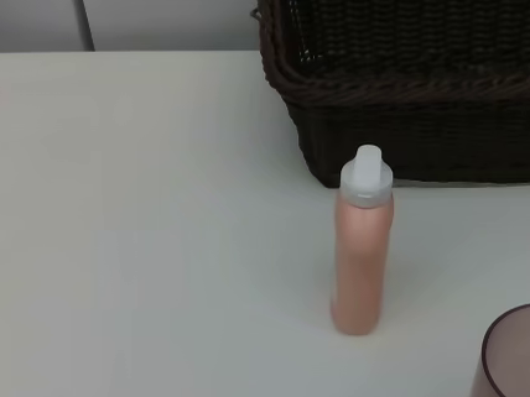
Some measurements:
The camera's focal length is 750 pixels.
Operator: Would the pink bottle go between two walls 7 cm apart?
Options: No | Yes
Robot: Yes
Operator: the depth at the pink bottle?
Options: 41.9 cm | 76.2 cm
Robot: 41.9 cm
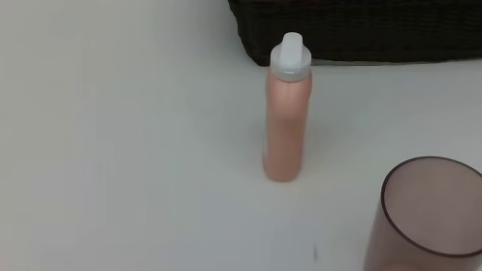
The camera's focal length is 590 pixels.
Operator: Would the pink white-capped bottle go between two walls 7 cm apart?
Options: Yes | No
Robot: Yes
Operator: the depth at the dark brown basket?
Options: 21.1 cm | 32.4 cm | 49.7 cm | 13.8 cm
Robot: 49.7 cm
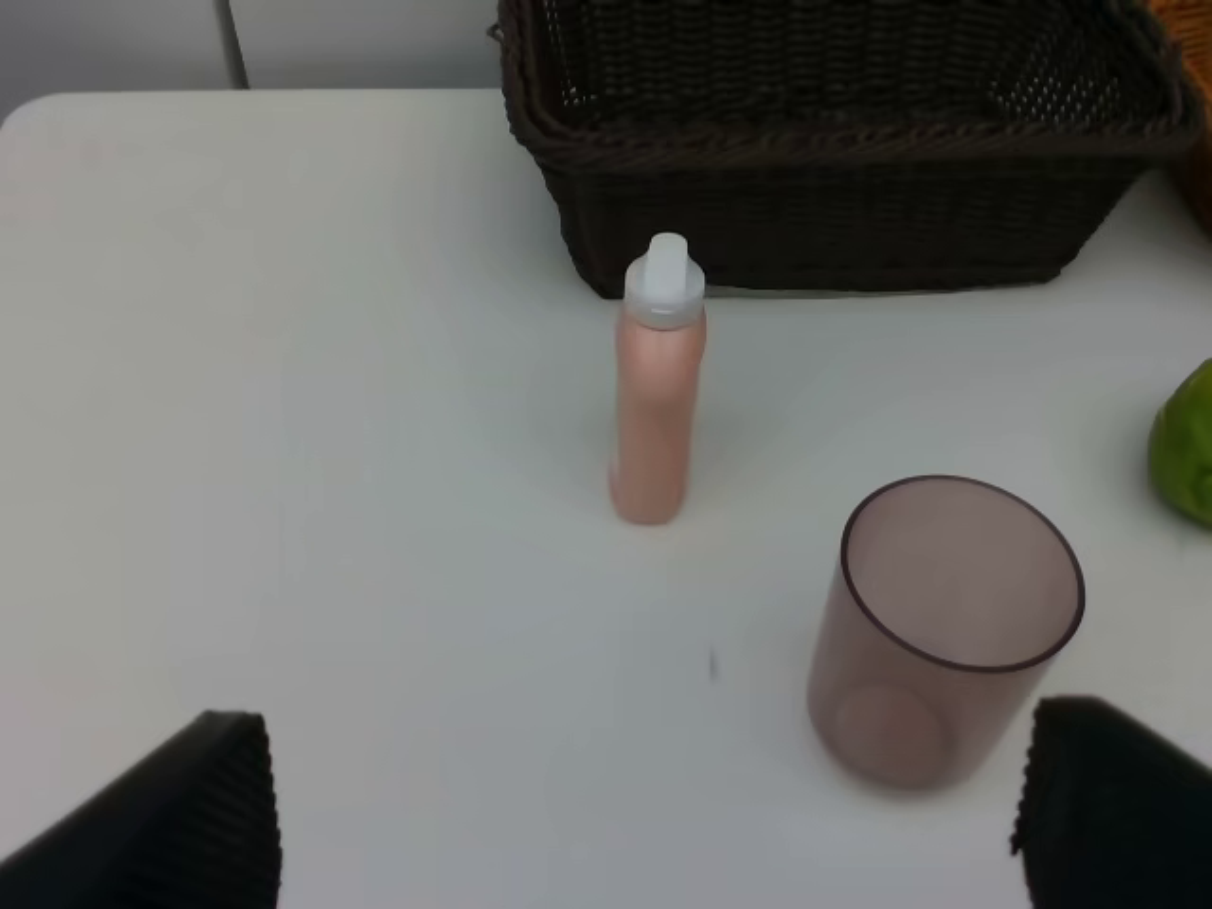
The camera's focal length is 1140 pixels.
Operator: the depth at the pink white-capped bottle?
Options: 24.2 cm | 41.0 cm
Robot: 41.0 cm
